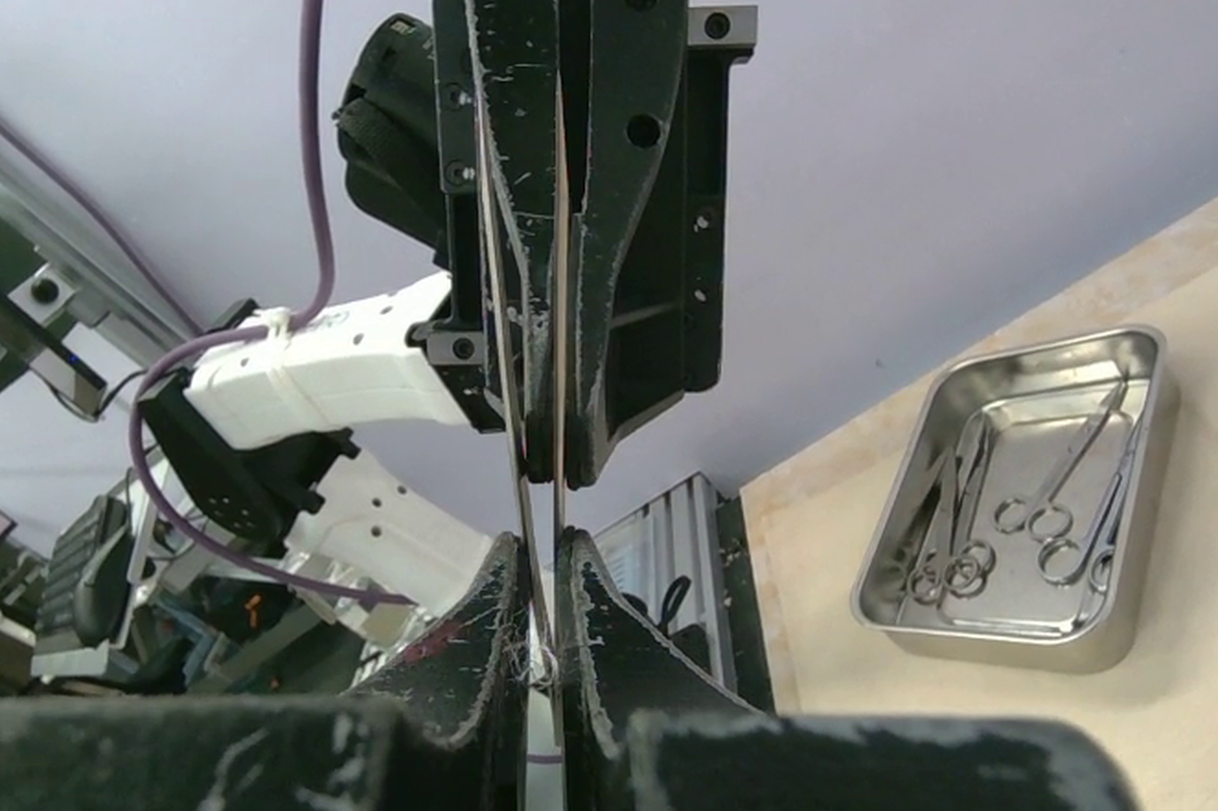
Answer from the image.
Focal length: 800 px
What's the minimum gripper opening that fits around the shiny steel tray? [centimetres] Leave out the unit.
16.2
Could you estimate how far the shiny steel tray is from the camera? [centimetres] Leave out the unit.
47.9
